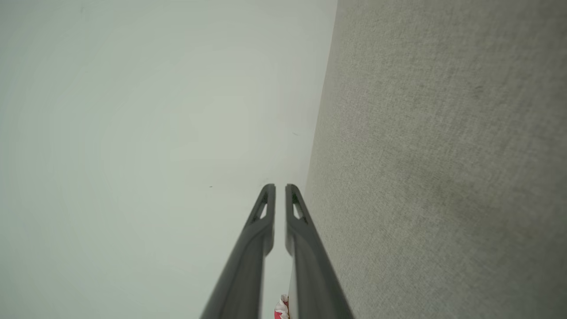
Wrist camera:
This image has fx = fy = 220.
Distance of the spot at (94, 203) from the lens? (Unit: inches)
I'd say 22.2 in.
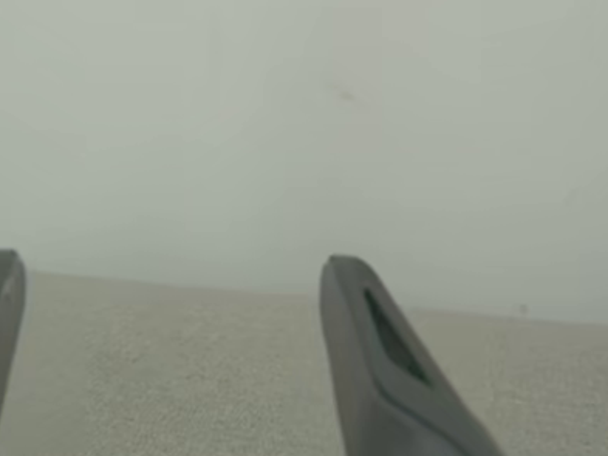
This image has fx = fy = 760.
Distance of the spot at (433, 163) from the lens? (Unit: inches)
I'd say 23.4 in.
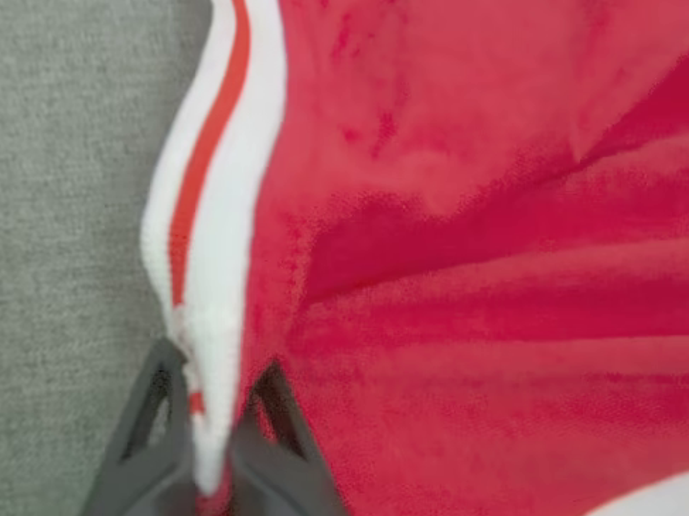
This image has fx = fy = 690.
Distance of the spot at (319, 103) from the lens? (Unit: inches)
I'd say 5.4 in.
